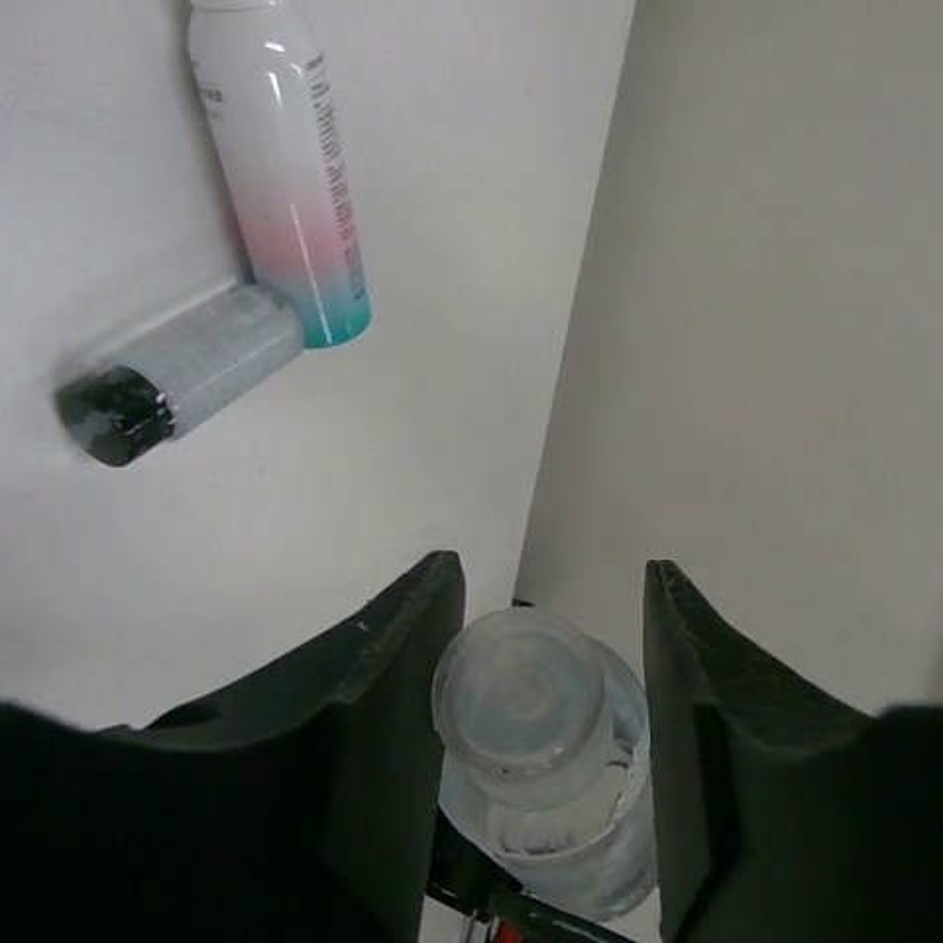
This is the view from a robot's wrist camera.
To grasp the black cap, the gripper must open about 0.032 meters.
